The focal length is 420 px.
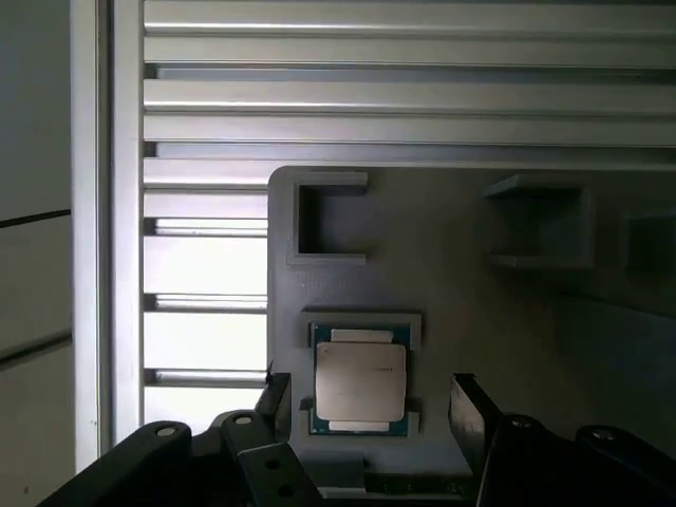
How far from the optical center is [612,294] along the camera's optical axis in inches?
8.21

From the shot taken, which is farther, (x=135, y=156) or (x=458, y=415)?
(x=135, y=156)

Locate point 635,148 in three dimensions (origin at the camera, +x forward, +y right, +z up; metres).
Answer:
(0.212, 0.152, 0.057)

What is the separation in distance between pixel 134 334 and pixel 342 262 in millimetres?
124

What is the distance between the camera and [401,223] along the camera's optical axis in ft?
0.681

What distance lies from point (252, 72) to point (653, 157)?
0.691 feet

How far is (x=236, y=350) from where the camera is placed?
0.716 ft

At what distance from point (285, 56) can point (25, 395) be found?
1.282m

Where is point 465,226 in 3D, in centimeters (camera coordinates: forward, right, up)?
(20.7, 6.3, 1.6)

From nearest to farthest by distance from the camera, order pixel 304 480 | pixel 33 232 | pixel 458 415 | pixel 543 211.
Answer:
pixel 304 480 < pixel 458 415 < pixel 543 211 < pixel 33 232

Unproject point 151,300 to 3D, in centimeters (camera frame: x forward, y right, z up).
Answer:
(21.9, -9.9, -2.2)

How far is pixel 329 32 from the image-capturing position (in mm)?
211

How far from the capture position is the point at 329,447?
211mm

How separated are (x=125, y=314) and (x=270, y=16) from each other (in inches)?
6.75

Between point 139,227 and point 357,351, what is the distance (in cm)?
12.9

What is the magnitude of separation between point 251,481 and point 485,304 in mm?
161

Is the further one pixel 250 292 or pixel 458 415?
pixel 250 292

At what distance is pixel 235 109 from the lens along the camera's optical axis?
0.215 m

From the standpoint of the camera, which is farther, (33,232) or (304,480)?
(33,232)

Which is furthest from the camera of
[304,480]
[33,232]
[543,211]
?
[33,232]

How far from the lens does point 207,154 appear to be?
215 mm

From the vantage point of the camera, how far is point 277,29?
0.211 metres

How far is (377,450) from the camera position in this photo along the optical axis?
0.212 m
